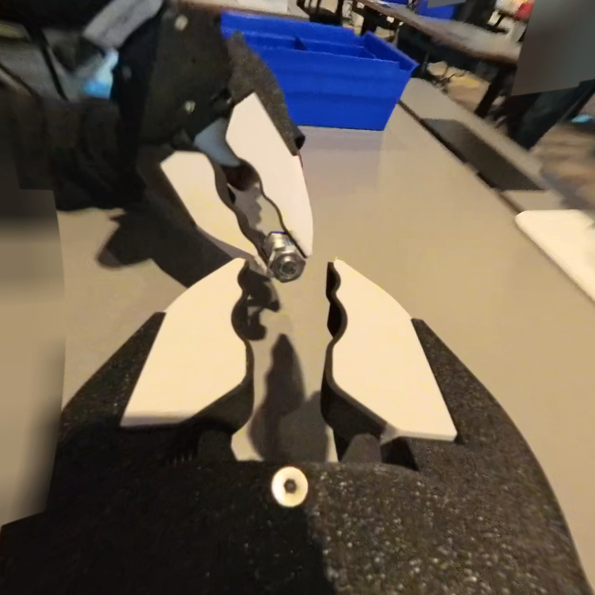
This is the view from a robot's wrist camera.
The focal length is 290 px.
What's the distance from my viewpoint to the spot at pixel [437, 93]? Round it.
about 72 cm
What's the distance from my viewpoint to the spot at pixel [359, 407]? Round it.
about 7 cm
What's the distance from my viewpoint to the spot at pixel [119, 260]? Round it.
about 25 cm
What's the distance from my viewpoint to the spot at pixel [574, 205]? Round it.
about 45 cm
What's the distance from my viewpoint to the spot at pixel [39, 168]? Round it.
about 24 cm
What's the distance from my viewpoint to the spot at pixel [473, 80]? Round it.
about 421 cm
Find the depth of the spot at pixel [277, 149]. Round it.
about 16 cm
